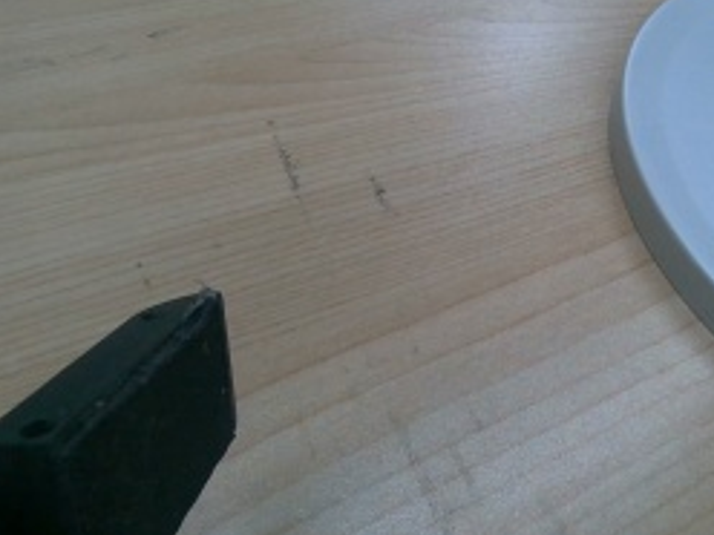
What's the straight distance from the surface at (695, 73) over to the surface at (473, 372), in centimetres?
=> My estimate is 12.4 centimetres.
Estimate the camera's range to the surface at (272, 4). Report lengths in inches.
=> I'd say 9.0 inches.
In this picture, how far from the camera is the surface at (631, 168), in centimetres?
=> Somewhere near 16.7 centimetres.
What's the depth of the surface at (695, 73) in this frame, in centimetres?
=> That's 18.5 centimetres.
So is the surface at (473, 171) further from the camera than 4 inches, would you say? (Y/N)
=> Y
